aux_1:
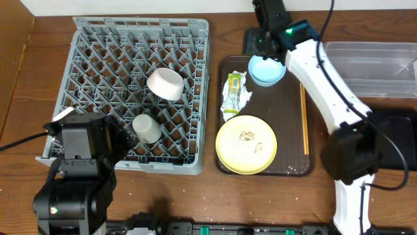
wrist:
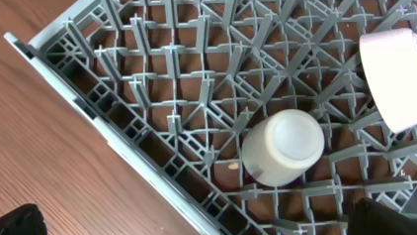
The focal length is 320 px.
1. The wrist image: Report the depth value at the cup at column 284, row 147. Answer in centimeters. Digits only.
30.0
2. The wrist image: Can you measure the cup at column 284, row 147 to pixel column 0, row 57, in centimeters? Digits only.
39.3
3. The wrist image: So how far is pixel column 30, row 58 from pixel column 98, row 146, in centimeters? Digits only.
13.1
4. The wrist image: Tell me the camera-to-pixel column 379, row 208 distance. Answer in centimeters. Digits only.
8.2
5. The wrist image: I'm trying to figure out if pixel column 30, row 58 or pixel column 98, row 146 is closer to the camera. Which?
pixel column 30, row 58
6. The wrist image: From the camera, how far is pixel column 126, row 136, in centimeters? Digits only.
38.2
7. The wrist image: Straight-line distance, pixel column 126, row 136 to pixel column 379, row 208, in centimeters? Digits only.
33.2
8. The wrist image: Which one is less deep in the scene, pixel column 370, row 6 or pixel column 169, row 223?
pixel column 169, row 223
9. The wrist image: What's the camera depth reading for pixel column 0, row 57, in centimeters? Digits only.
42.3
